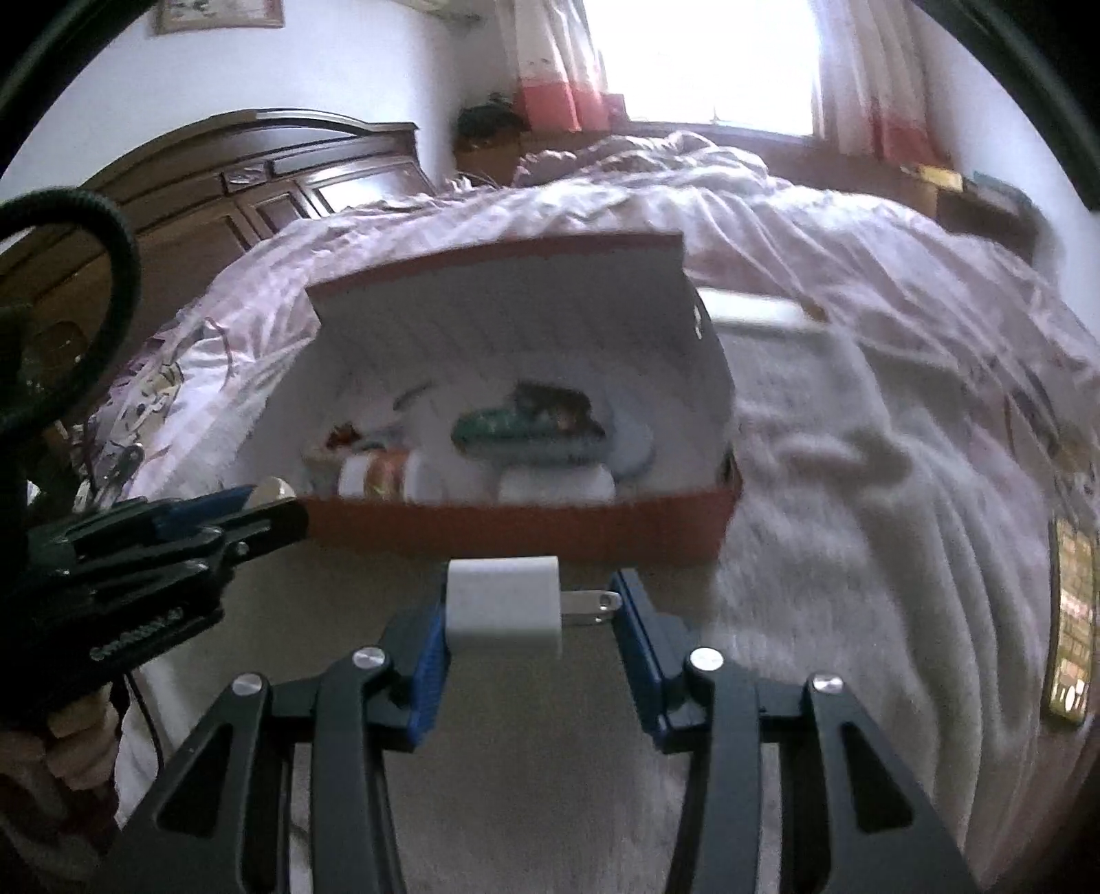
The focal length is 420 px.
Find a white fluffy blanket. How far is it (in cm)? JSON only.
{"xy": [859, 522], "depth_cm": 16.8}
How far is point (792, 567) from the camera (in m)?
0.165
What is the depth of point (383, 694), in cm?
6.9
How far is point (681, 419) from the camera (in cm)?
23.2
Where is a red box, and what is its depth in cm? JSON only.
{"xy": [522, 533], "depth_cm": 17.6}
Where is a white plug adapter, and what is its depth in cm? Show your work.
Pixel: (503, 604)
Endpoints: (445, 604), (619, 605)
Apparent size = sqrt((619 - 445)^2 + (605 - 604)^2) = 174 px
True size ≈ 4.4 cm
Distance from the camera = focal length * true size / apparent size = 420 * 4.4 / 174 = 10.6 cm
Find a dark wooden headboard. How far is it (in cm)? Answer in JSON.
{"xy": [227, 179], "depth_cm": 75.3}
